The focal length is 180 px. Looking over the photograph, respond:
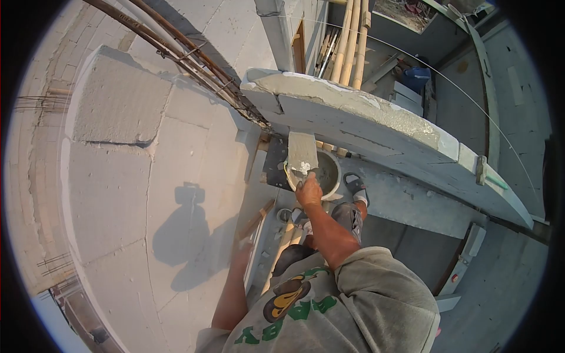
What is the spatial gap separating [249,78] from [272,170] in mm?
779

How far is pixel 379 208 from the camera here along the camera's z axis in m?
1.082

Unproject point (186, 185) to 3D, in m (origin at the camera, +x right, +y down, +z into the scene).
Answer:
(-0.273, 0.015, 0.467)

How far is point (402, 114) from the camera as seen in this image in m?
0.386

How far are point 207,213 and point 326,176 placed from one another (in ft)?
2.242

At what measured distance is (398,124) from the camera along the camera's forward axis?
39.1 centimetres

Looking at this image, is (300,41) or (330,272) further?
(300,41)

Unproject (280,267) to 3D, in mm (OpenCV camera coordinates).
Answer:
(-10, 376, 725)

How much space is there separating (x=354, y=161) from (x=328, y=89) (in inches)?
31.08

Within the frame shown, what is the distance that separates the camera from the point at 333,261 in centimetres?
36.2

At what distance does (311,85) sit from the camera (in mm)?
417

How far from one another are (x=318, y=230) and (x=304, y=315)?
0.266m

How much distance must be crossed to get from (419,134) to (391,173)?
0.783 metres

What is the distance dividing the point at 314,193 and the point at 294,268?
10.05 inches

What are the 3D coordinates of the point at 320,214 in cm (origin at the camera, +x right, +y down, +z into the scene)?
(10.5, 9.3, 48.5)

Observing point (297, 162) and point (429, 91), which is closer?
point (297, 162)

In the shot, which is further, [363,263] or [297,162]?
[297,162]

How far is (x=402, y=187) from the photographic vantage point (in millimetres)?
1063

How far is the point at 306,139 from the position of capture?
1.873 ft

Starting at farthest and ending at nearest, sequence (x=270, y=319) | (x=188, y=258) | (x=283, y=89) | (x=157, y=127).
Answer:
(x=188, y=258) → (x=283, y=89) → (x=157, y=127) → (x=270, y=319)

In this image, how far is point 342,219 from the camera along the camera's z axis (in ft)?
2.124

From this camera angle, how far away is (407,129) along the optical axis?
388 mm

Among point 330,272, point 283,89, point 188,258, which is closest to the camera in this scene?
point 330,272
